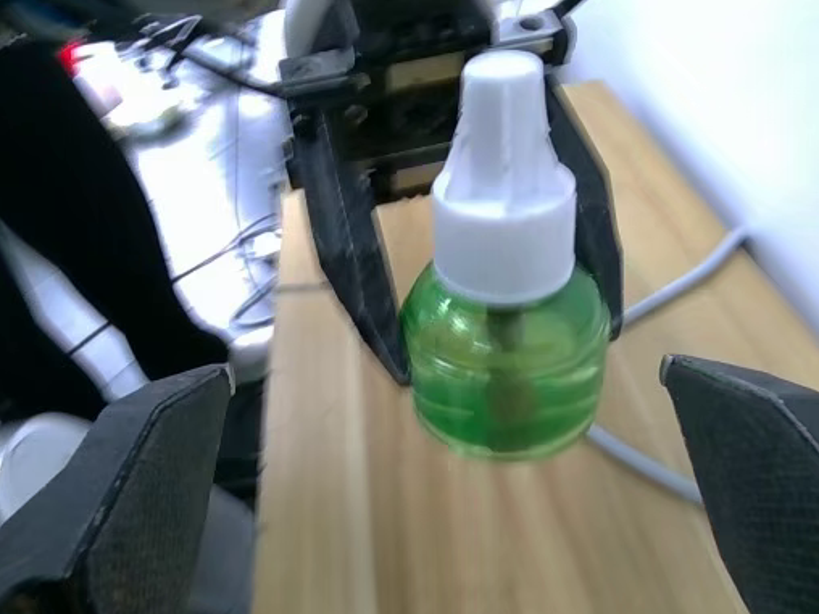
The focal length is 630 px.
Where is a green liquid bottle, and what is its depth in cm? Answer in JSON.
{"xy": [505, 323], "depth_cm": 11.3}
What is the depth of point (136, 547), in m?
0.067
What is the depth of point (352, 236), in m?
0.138
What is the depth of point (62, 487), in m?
0.066
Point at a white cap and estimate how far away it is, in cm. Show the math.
Position in the image: (502, 190)
Edge pixels: (504, 50), (504, 305)
Size in pixels = 305 - 50 = 255 px
Real size ~ 4.1 cm
Distance from the camera = focal length * real size / size in pixels = 630 * 4.1 / 255 = 10.1 cm
